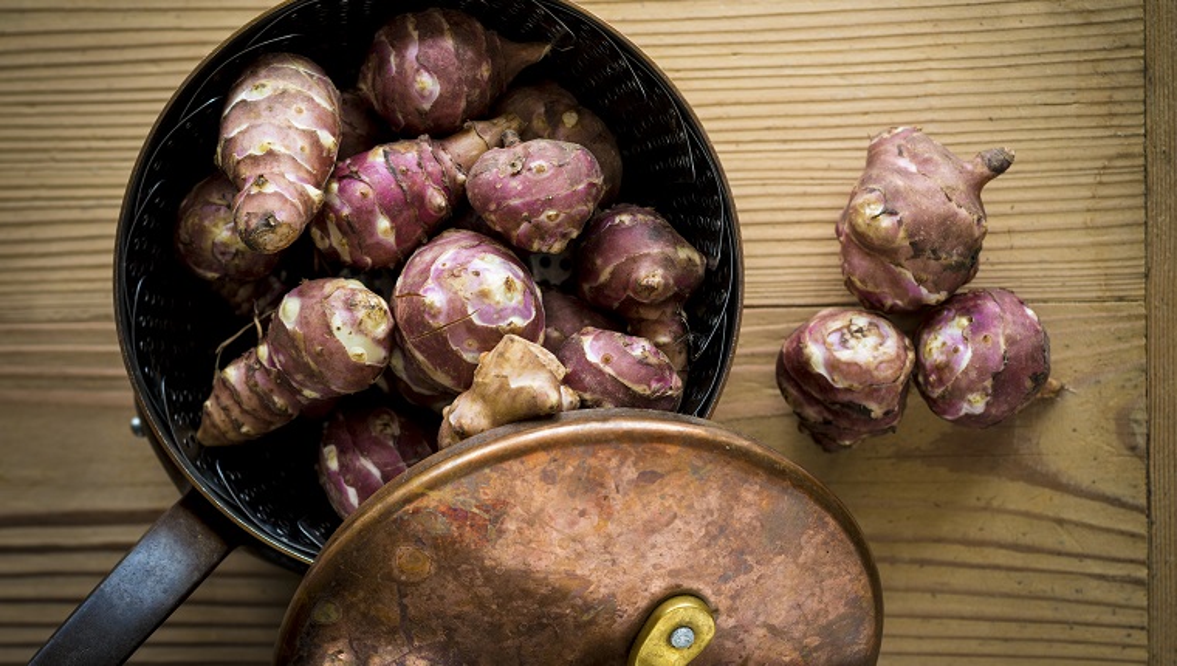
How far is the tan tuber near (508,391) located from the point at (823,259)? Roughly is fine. around 20 centimetres
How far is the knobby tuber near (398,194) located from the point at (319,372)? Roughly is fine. around 7 centimetres
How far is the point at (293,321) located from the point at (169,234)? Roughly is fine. around 7 centimetres
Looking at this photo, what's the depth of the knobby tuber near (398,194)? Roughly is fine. around 59 centimetres
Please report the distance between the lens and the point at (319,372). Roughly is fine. around 58 centimetres
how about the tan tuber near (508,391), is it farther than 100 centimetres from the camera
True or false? false
